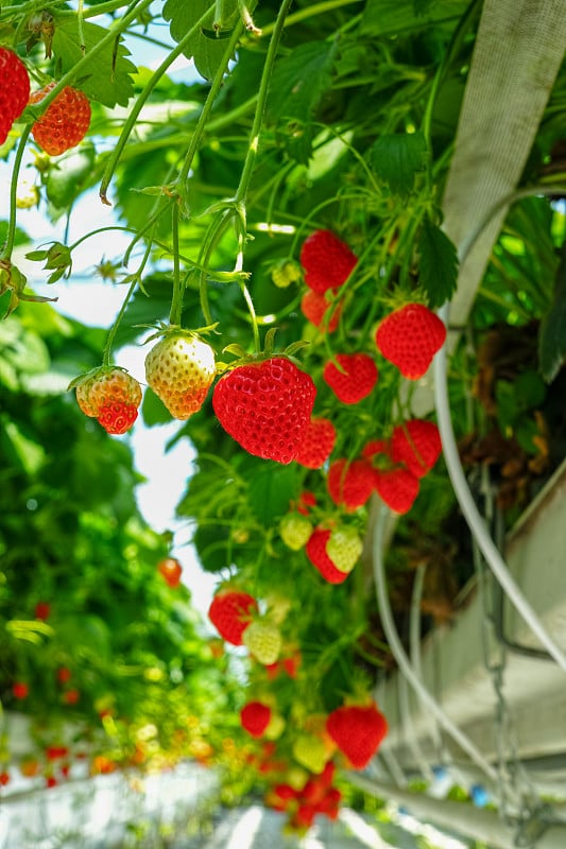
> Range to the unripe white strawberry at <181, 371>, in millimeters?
520 millimeters
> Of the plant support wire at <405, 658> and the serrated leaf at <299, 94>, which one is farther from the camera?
the plant support wire
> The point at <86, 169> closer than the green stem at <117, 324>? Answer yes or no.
no
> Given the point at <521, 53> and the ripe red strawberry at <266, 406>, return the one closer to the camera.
the ripe red strawberry at <266, 406>
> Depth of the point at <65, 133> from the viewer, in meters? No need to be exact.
0.55 meters
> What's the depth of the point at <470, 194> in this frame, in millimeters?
801 millimeters
